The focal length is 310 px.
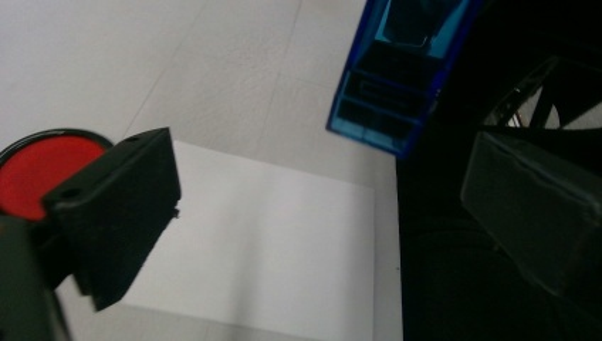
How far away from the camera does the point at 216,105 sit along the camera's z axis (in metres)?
0.24

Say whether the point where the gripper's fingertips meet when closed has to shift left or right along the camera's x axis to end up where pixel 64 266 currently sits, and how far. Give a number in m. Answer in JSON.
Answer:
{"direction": "left", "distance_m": 0.049}

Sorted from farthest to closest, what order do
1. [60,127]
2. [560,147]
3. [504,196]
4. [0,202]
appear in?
1. [560,147]
2. [60,127]
3. [0,202]
4. [504,196]

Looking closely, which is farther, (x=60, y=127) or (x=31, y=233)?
(x=60, y=127)

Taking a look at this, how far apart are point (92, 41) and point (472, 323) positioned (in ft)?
1.15

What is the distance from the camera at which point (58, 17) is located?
0.26m

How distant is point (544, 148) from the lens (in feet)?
1.01

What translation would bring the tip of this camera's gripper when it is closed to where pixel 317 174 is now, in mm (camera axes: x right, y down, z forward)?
(7, 7, 119)

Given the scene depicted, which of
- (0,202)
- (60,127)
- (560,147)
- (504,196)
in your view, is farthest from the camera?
(560,147)

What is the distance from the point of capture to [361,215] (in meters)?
0.21

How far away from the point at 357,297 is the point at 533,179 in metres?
0.14

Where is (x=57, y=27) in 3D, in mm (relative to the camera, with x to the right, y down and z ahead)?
(-204, -120, 256)

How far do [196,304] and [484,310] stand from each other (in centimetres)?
17.4

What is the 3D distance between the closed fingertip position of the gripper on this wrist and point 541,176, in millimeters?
63

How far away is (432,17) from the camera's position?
0.09 metres

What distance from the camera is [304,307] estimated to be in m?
0.17

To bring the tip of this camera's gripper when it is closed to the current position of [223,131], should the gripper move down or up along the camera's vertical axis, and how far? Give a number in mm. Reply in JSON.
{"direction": "up", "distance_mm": 25}

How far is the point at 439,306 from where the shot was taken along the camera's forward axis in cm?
19.2

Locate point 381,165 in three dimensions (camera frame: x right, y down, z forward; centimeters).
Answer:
(6.3, -0.4, 24.3)

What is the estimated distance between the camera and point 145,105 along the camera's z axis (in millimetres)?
230

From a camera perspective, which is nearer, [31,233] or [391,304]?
[31,233]

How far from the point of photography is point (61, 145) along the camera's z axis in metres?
0.19

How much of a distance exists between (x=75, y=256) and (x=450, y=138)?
1.029ft

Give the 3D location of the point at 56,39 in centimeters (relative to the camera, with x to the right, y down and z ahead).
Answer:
(-19.9, -10.7, 24.9)

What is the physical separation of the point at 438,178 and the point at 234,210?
0.18 meters

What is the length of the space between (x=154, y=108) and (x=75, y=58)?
0.08 meters

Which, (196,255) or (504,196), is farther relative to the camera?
(196,255)
